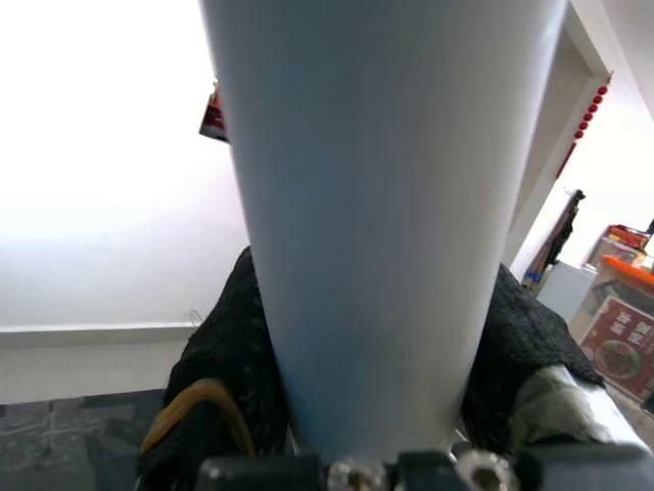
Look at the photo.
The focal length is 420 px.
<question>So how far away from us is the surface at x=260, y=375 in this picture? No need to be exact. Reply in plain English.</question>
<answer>Relative to the camera, the surface at x=260, y=375 sits at a depth of 6 centimeters.</answer>
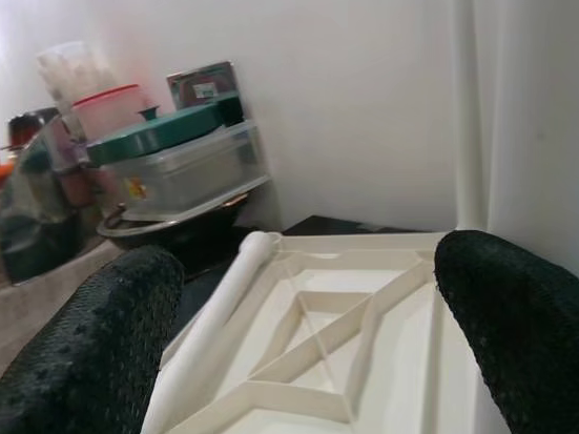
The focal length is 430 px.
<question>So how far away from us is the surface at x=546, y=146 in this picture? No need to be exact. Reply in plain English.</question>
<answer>Relative to the camera, the surface at x=546, y=146 sits at a depth of 9 centimeters.</answer>
